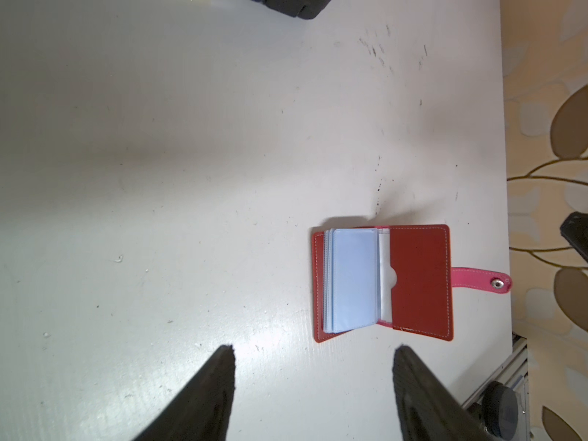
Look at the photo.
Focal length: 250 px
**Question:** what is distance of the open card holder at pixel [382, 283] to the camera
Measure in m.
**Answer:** 0.261 metres

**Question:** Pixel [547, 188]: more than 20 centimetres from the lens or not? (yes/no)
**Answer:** yes

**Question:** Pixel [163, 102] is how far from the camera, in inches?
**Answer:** 7.3 inches

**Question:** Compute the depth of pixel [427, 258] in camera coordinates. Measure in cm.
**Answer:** 21.6 centimetres

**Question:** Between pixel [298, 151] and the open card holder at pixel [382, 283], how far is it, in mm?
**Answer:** 158 millimetres

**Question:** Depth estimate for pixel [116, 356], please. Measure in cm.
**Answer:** 17.7 centimetres

